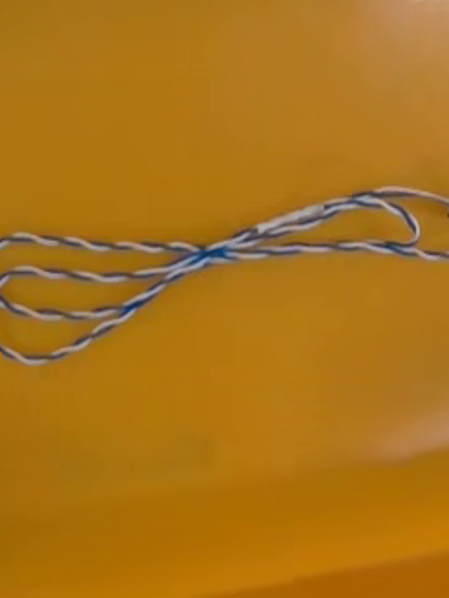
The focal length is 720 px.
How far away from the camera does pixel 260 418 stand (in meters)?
0.239

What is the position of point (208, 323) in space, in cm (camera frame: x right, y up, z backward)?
(-0.5, -0.8, -22.5)

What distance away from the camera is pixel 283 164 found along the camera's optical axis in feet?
0.698

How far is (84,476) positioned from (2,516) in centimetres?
3.1

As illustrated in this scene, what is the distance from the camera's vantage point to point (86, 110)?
0.201m

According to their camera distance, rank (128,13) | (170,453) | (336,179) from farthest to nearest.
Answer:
(170,453)
(336,179)
(128,13)

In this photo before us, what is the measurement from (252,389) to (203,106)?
0.089m

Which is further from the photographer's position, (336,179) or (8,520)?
(8,520)

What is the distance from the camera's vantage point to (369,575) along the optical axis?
0.264 meters

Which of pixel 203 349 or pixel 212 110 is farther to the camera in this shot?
pixel 203 349

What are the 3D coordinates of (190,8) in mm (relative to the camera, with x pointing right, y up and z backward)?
(-9, 77, -196)

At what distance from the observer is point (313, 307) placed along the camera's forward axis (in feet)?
0.750

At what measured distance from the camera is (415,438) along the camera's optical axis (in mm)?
250

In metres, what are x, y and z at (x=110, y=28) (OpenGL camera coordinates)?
(-0.030, 0.071, -0.195)

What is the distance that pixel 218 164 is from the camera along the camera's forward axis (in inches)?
8.28

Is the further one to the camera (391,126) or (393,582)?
(393,582)

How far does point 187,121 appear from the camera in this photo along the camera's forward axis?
205mm

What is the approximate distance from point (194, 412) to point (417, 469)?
8.5cm

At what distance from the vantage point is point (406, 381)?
0.242 metres

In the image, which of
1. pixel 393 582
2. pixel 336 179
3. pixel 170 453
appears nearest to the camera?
pixel 336 179

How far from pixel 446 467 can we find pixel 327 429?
50 millimetres

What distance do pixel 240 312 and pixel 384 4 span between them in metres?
0.097
